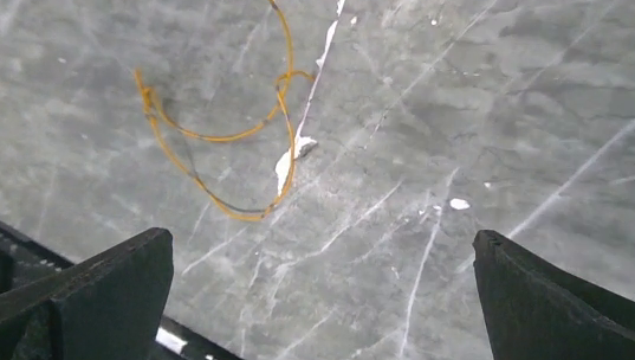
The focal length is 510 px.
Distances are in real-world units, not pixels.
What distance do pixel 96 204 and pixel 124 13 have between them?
0.367 ft

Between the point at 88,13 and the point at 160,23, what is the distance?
47 mm

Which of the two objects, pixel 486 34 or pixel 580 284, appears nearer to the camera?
pixel 580 284

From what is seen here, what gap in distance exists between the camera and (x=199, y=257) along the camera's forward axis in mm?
290

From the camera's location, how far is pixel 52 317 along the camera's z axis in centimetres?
8.9

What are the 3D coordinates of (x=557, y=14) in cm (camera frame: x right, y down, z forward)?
(9.8, -6.7, 20.4)

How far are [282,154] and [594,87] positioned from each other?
145 millimetres

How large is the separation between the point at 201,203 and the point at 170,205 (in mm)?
20

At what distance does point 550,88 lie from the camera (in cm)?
21.0

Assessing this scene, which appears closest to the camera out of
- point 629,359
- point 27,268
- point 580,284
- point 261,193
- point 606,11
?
point 629,359

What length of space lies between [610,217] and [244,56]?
18.4 centimetres

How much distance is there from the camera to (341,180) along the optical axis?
9.89 inches

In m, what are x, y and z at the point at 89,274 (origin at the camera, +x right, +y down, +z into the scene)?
(-0.046, 0.019, 0.106)

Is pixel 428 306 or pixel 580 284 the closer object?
pixel 580 284

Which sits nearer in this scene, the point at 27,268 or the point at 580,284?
the point at 580,284

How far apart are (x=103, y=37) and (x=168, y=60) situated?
43 mm

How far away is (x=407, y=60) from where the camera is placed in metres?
0.229

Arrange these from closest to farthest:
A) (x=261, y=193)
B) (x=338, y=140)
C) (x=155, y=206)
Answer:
(x=338, y=140) → (x=261, y=193) → (x=155, y=206)

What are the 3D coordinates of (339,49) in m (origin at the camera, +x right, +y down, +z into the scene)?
(0.011, -0.061, 0.239)

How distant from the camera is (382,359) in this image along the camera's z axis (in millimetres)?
263

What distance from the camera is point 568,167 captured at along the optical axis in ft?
0.700

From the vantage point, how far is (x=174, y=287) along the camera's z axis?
0.301 meters

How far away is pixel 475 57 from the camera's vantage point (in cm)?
21.8
